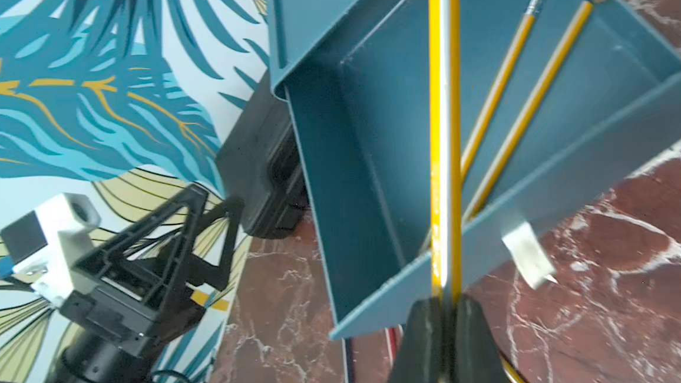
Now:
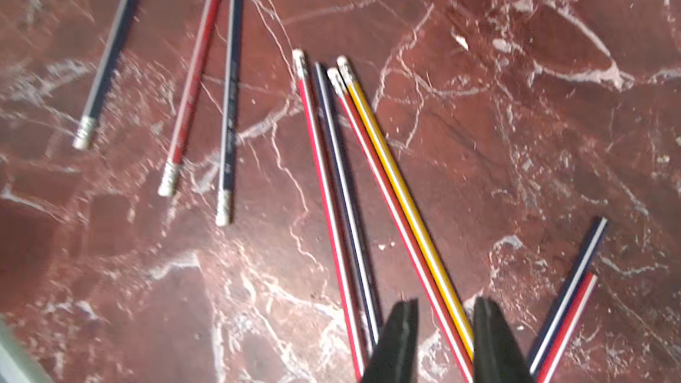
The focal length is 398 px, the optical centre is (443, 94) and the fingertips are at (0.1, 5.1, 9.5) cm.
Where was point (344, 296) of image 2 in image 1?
out of view
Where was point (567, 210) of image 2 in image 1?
out of view
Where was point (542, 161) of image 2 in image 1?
[660, 360]
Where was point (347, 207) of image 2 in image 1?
out of view
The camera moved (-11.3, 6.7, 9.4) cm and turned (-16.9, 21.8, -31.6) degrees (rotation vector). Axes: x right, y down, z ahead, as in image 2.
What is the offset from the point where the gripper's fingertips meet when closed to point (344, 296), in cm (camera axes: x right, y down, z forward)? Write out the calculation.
In image 1: out of view, so can't triangulate
Estimated depth ≈ 22.6 cm
Right of the camera ≈ -5.6 cm
Down from the camera ≈ 10.7 cm
From the fingertips = (right, down, depth) - fingertips = (-5.6, 10.7, 22.6) - (0.1, 5.1, 9.5) = (-5.7, 5.6, 13.1) cm
Between the fingers? no
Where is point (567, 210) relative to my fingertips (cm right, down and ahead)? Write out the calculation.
In image 1: out of view, so can't triangulate
Estimated depth ≈ 23.7 cm
Right of the camera ≈ 7.4 cm
Down from the camera ≈ 6.5 cm
From the fingertips = (right, down, depth) - fingertips = (7.4, 6.5, 23.7) - (0.1, 5.1, 9.5) = (7.3, 1.4, 14.2) cm
Between the fingers? no
